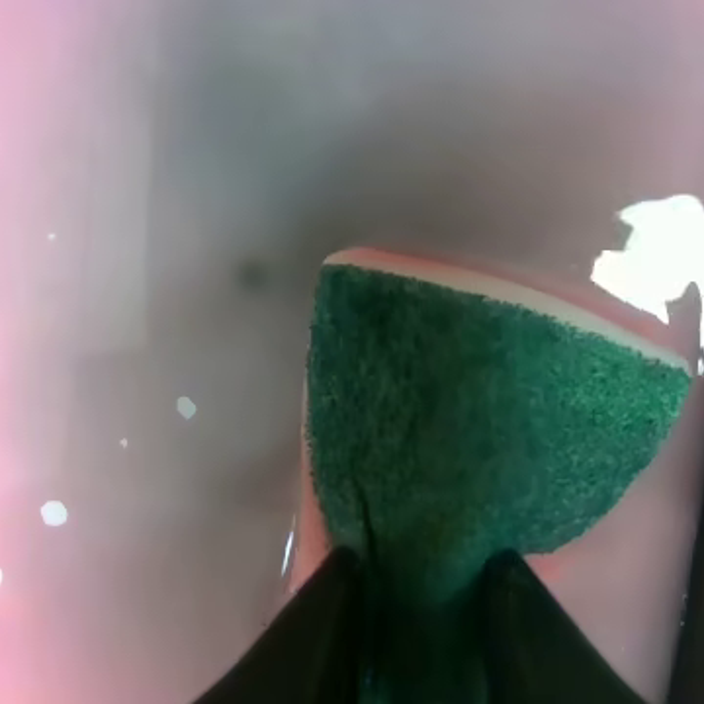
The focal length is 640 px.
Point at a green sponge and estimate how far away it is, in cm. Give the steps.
Location: (493, 409)
Opposite edges: (307, 384), (605, 512)
Apparent size = √((605 − 307)² + (512 − 384)²) = 324 px
Real size ≈ 4.6 cm
Distance from the camera = focal length × real size / apparent size = 640 × 4.6 / 324 = 9.1 cm
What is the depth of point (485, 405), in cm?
8.4
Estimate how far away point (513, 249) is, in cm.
11.0
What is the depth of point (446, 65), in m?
0.109
